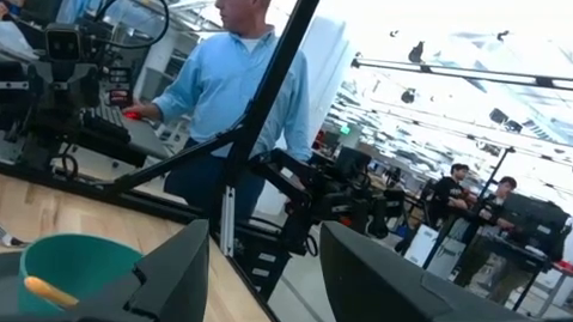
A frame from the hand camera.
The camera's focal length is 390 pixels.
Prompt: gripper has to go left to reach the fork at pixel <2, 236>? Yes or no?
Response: Yes.

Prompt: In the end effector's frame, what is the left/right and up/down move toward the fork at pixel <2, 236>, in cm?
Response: 23.4 cm to the left; 13.5 cm down.

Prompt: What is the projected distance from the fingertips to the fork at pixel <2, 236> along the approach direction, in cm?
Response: About 23.4 cm.

